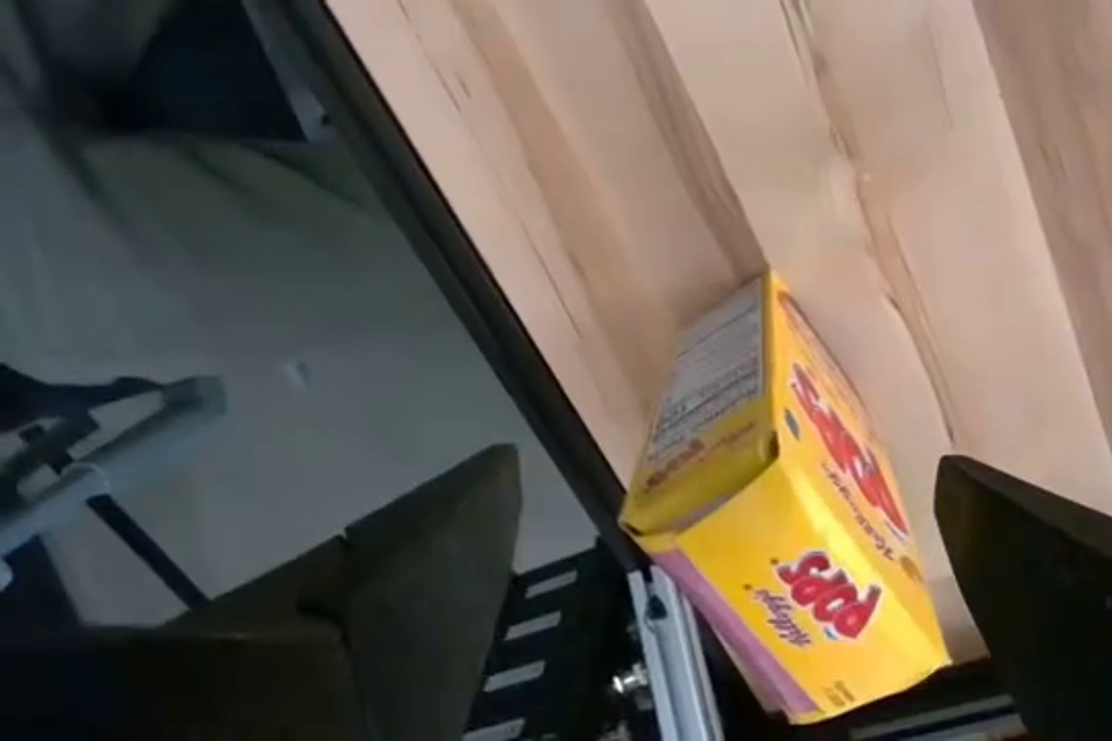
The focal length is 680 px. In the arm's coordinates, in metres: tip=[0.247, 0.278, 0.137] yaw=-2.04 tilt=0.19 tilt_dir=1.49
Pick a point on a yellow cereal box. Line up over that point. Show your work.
Yellow cereal box: at (762, 511)
Spot straight below the gripper: (762, 260)
Error right in the picture: about 0.007 m
Error up in the picture: about -0.016 m
Picture right, in the arm's axes = (cos(yaw), sin(yaw)) = (cos(-2.04), sin(-2.04)) = (-0.452, -0.892)
Picture up, in the arm's axes = (-sin(yaw), cos(yaw)) = (0.892, -0.452)
Move = error right * picture right + error up * picture up = 0.007 * (-0.452, -0.892) + (-0.016) * (0.892, -0.452) = (-0.017, 0.001) m
New position = tip + move = (0.247, 0.278) + (-0.017, 0.001) = (0.230, 0.279) m
Distance to move = sqrt((-0.017)^2 + 0.001^2) = 0.017 m
Lined up already (within 0.02 m)? 0.017 < 0.02, so yes
